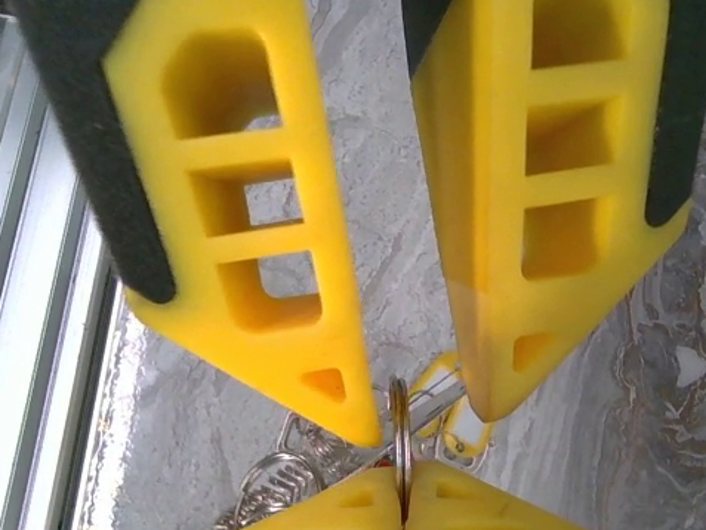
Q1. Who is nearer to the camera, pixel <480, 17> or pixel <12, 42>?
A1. pixel <480, 17>

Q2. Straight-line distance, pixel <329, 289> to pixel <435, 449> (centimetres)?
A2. 22.2

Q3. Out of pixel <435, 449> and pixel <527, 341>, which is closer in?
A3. pixel <527, 341>

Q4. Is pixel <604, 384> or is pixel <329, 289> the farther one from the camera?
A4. pixel <604, 384>

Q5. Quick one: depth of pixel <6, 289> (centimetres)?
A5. 28.2

